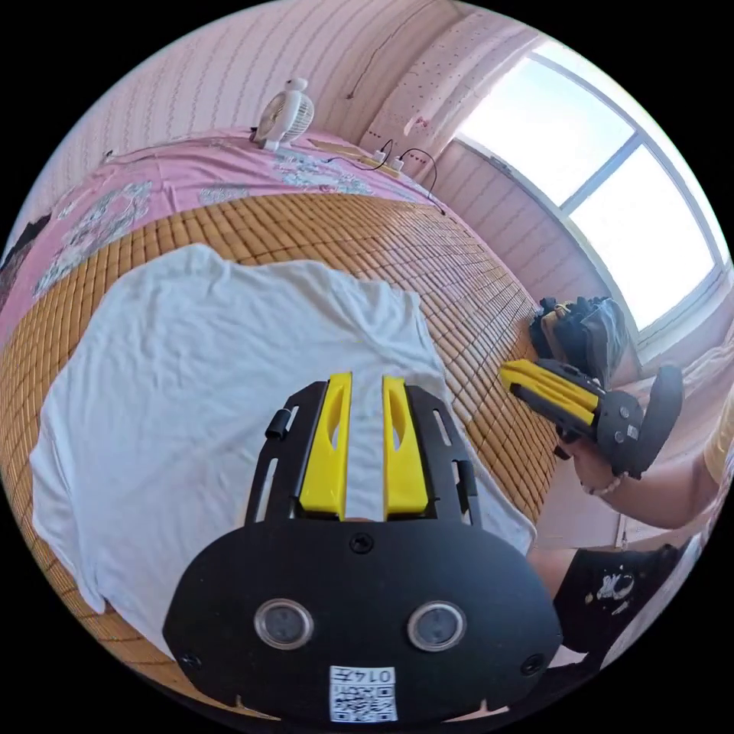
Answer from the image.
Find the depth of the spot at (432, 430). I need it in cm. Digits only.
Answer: 8.5
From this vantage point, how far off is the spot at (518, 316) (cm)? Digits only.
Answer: 55.7
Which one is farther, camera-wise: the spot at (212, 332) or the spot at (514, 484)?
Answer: spot at (514, 484)
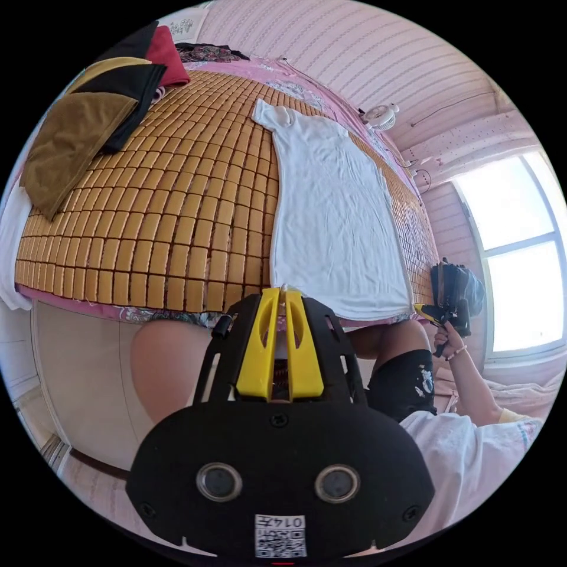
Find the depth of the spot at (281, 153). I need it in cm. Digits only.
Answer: 27.5
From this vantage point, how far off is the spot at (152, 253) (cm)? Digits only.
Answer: 15.7
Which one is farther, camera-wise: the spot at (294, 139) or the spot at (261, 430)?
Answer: spot at (294, 139)
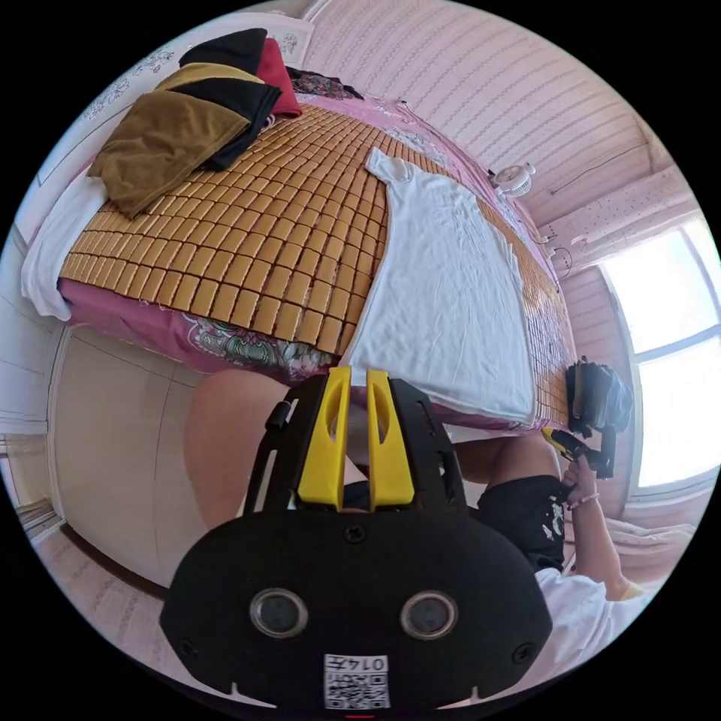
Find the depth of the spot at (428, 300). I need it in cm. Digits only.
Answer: 30.5
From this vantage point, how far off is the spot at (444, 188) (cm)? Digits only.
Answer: 46.0
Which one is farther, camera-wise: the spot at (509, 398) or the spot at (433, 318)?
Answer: spot at (509, 398)
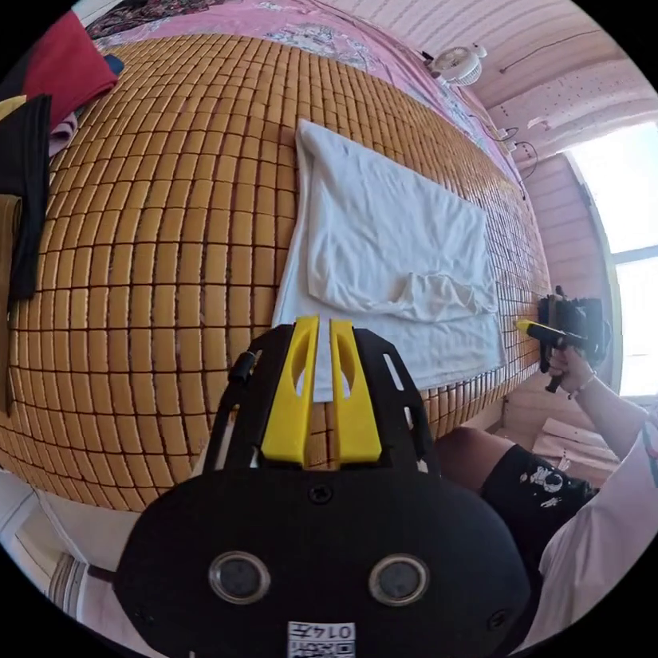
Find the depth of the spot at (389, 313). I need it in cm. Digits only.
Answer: 28.1
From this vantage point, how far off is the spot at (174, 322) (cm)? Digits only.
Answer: 17.4
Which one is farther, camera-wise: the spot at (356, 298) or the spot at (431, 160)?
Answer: spot at (431, 160)
